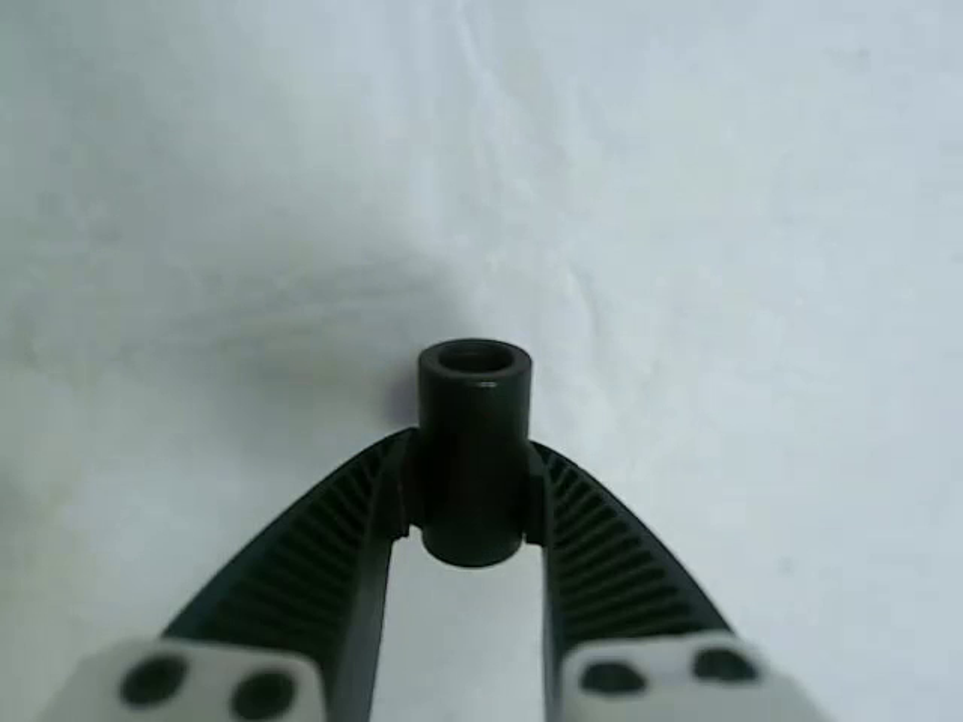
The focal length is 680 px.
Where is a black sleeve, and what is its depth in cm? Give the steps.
Position in the image: (474, 436)
Edge pixels: (475, 339), (475, 566)
Apparent size = 566 - 339 = 227 px
Actual size ≈ 4.2 cm
Distance = focal length · actual size / apparent size = 680 · 4.2 / 227 = 12.6 cm
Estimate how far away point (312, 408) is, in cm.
14.0
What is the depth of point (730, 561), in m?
0.151
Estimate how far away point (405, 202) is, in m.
0.121
